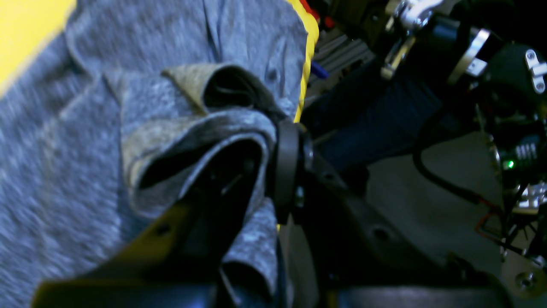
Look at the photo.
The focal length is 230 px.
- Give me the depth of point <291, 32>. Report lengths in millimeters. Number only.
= 364
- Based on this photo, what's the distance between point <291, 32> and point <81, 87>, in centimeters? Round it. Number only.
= 30
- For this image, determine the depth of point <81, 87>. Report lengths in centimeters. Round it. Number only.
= 14
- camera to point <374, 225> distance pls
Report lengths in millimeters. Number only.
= 64
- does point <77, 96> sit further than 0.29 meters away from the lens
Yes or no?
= No.
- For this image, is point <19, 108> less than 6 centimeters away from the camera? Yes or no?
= No.
